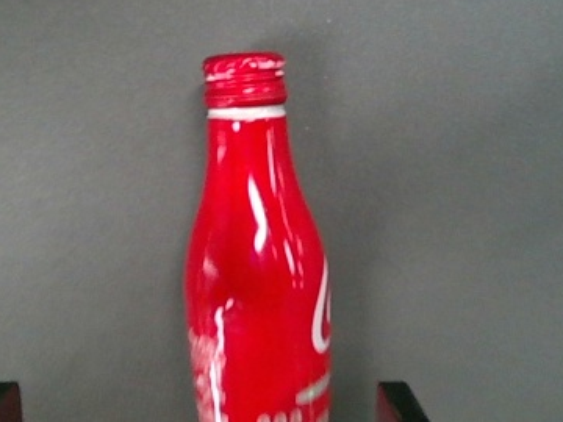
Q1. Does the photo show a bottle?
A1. Yes

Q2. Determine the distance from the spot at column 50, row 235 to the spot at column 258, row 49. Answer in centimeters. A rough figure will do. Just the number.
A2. 11

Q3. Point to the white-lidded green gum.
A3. Not in the image

